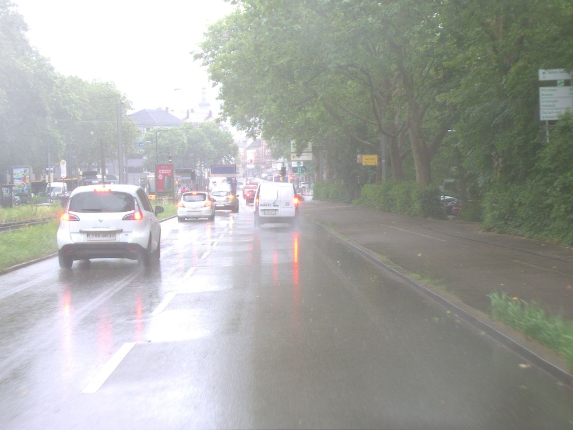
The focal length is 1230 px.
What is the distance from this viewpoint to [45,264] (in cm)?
2487

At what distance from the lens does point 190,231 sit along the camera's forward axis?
59007 millimetres

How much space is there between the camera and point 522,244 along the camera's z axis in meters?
27.0

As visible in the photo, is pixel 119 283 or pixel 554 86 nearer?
pixel 119 283

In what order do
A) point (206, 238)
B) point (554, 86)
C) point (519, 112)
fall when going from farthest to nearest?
1. point (206, 238)
2. point (519, 112)
3. point (554, 86)

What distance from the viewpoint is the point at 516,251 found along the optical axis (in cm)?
2480

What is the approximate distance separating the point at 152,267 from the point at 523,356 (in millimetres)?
13002

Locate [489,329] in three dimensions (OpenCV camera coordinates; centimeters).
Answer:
(215, 120, 1301)

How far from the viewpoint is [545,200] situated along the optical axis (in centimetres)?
2958

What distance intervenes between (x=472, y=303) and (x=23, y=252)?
12.4 m

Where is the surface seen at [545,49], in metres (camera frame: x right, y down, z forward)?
(6.10, -3.85, 28.83)

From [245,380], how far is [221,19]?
223ft

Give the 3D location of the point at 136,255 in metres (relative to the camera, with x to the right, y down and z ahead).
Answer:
(-2.87, 0.77, 23.53)

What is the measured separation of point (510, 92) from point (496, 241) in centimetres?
535

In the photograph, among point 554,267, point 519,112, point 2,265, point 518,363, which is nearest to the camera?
point 518,363

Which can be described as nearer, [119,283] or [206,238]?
[119,283]

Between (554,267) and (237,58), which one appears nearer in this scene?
(554,267)

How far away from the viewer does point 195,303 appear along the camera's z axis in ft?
54.5

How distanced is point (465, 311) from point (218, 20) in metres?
63.2

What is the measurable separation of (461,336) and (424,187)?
4259 cm

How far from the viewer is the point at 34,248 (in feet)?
87.2

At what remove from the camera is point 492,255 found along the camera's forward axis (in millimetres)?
24023

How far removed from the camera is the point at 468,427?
7.81 meters
